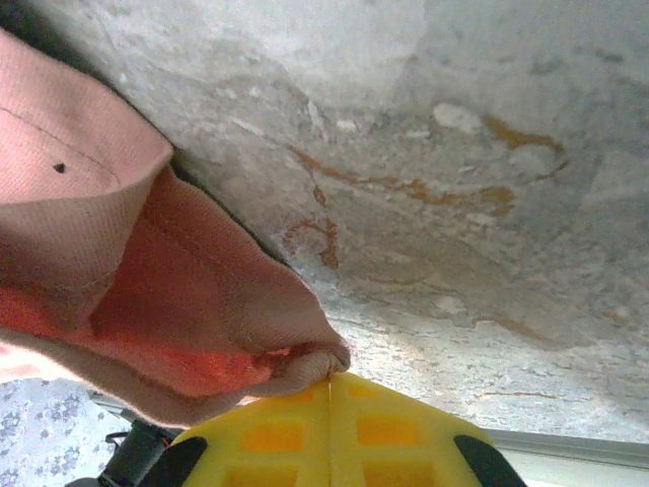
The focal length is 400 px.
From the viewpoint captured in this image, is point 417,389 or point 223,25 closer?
point 223,25

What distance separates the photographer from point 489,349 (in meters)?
0.085

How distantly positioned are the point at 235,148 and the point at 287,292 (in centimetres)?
3.7

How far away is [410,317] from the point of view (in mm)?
88

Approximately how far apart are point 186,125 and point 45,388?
0.826 meters

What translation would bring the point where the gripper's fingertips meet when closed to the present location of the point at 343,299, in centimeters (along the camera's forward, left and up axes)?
(0.2, -0.3, 2.2)

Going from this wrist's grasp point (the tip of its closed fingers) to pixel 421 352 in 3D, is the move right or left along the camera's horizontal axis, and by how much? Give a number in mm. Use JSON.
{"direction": "right", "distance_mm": 23}

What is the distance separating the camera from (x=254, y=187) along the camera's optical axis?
0.256ft

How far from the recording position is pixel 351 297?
0.304 ft

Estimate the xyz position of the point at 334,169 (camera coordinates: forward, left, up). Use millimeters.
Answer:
(66, -1, 12)

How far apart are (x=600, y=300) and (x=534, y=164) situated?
2.8 cm

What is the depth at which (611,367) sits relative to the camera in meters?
0.073

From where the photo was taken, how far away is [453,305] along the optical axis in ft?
0.259

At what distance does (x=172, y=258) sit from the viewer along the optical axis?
0.093 m

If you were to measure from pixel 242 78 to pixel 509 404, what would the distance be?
0.096 metres

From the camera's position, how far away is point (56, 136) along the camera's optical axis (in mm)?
77

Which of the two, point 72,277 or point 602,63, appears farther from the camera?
point 72,277

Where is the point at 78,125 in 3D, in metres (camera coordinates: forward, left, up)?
(0.076, 0.048, 0.023)

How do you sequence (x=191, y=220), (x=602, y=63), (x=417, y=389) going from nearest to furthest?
(x=602, y=63)
(x=191, y=220)
(x=417, y=389)

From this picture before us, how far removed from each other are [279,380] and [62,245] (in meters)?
0.049

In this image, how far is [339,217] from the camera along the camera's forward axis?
0.074m

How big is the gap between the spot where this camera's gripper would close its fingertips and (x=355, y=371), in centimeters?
3.0

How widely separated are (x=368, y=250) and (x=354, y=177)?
0.058ft

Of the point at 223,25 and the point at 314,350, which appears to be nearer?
the point at 223,25

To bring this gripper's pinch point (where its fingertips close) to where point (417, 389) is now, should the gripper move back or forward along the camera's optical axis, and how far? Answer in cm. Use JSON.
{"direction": "forward", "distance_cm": 2.0}

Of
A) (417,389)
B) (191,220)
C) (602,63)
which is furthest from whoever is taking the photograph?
(417,389)

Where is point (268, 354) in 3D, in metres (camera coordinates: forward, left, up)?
(0.093, 0.014, -0.026)
